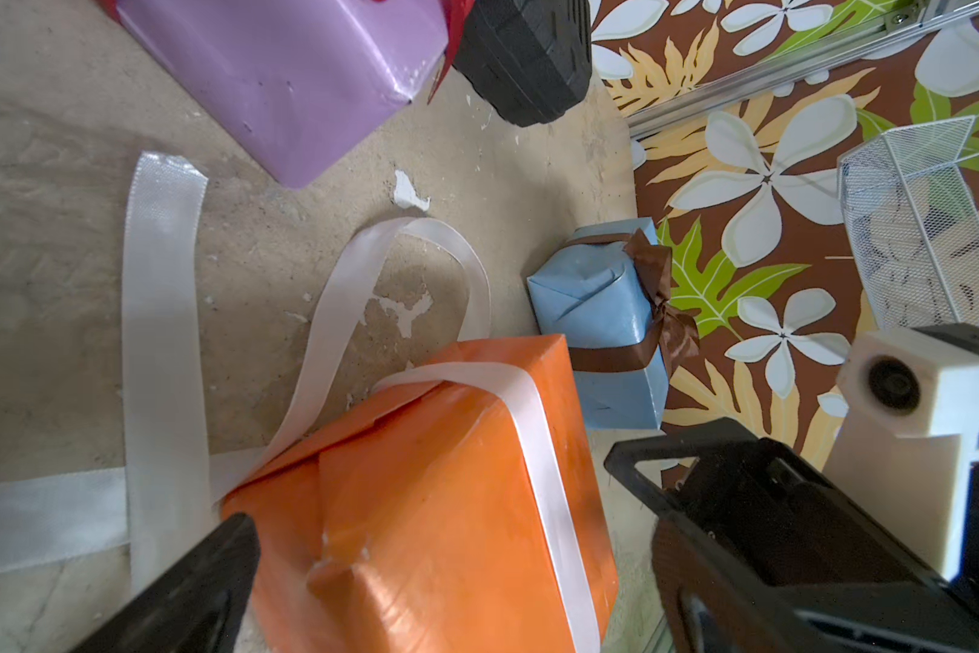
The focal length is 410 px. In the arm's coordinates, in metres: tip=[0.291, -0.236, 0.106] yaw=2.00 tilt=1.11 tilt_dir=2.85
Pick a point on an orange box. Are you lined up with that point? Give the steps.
Orange box: pixel (406, 575)
Where the gripper would land, going straight down: (417, 529)
Gap right in the image ≈ -0.003 m
Gap up in the image ≈ -0.010 m
Image right, in the arm's axes = (cos(yaw), sin(yaw)) = (cos(2.00), sin(2.00)) = (-0.416, 0.909)
Image up, in the arm's axes = (-sin(yaw), cos(yaw)) = (-0.909, -0.416)
Move = gap right * image right + gap up * image up = -0.003 * (-0.416, 0.909) + (-0.010) * (-0.909, -0.416) = (0.010, 0.001) m
New position = tip + move = (0.291, -0.236) + (0.010, 0.001) = (0.301, -0.235) m
Distance to move = sqrt(0.010^2 + 0.001^2) = 0.010 m
Lined up (within 0.02 m)? 0.010 < 0.02, so yes
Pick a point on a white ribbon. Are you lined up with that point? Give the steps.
White ribbon: pixel (55, 514)
Where the gripper would land, going straight down: (417, 529)
Gap right in the image ≈ -0.055 m
Gap up in the image ≈ 0.002 m
Image right, in the arm's axes = (cos(yaw), sin(yaw)) = (cos(2.00), sin(2.00)) = (-0.416, 0.909)
Image up, in the arm's axes = (-sin(yaw), cos(yaw)) = (-0.909, -0.416)
Move = gap right * image right + gap up * image up = -0.055 * (-0.416, 0.909) + 0.002 * (-0.909, -0.416) = (0.021, -0.051) m
New position = tip + move = (0.291, -0.236) + (0.021, -0.051) = (0.312, -0.287) m
Distance to move = sqrt(0.021^2 + (-0.051)^2) = 0.055 m
Lined up (within 0.02 m)? 0.055 >= 0.02, so no
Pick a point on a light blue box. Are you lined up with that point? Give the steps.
Light blue box: pixel (588, 297)
Where the gripper would land, going straight down: (417, 529)
Gap right in the image ≈ 0.207 m
Gap up in the image ≈ 0.110 m
Image right, in the arm's axes = (cos(yaw), sin(yaw)) = (cos(2.00), sin(2.00)) = (-0.416, 0.909)
Image up, in the arm's axes = (-sin(yaw), cos(yaw)) = (-0.909, -0.416)
Move = gap right * image right + gap up * image up = 0.207 * (-0.416, 0.909) + 0.110 * (-0.909, -0.416) = (-0.186, 0.142) m
New position = tip + move = (0.291, -0.236) + (-0.186, 0.142) = (0.105, -0.094) m
Distance to move = sqrt((-0.186)^2 + 0.142^2) = 0.234 m
Lined up (within 0.02 m)? 0.234 >= 0.02, so no
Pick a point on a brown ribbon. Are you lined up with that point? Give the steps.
Brown ribbon: pixel (672, 335)
Where the gripper would land, going straight down: (417, 529)
Gap right in the image ≈ 0.315 m
Gap up in the image ≈ 0.097 m
Image right, in the arm's axes = (cos(yaw), sin(yaw)) = (cos(2.00), sin(2.00)) = (-0.416, 0.909)
Image up, in the arm's axes = (-sin(yaw), cos(yaw)) = (-0.909, -0.416)
Move = gap right * image right + gap up * image up = 0.315 * (-0.416, 0.909) + 0.097 * (-0.909, -0.416) = (-0.219, 0.246) m
New position = tip + move = (0.291, -0.236) + (-0.219, 0.246) = (0.072, 0.010) m
Distance to move = sqrt((-0.219)^2 + 0.246^2) = 0.329 m
Lined up (within 0.02 m)? 0.329 >= 0.02, so no
